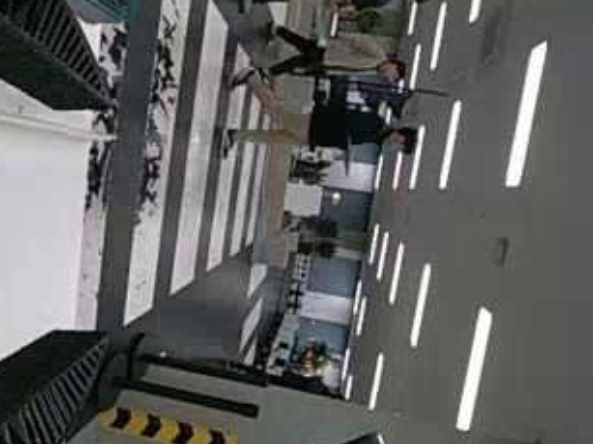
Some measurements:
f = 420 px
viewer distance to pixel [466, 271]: 15.8ft.
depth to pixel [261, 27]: 15.7ft.
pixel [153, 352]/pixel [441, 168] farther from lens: Pixel [441, 168].
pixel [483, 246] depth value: 14.5ft.
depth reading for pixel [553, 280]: 10.1ft.
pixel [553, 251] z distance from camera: 10.3ft.
